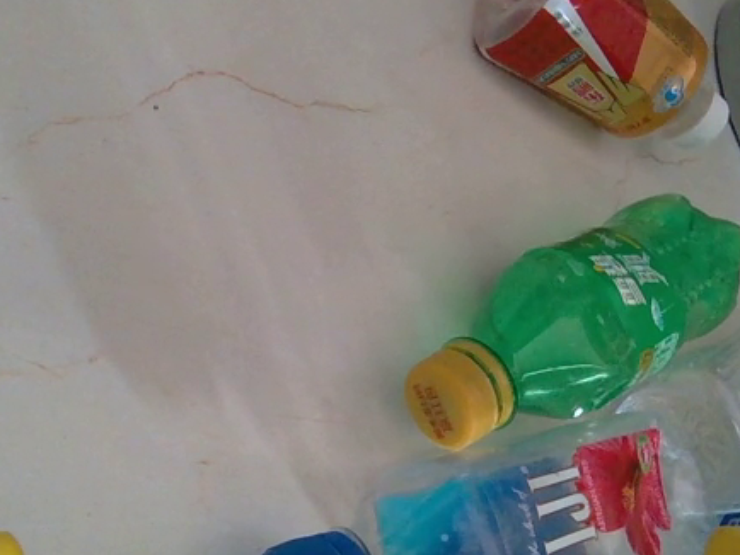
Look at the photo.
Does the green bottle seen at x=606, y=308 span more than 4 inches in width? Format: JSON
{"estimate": false}
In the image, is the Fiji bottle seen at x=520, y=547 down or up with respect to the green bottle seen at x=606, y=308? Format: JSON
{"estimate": "down"}
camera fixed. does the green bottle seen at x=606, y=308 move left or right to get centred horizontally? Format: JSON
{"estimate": "left"}
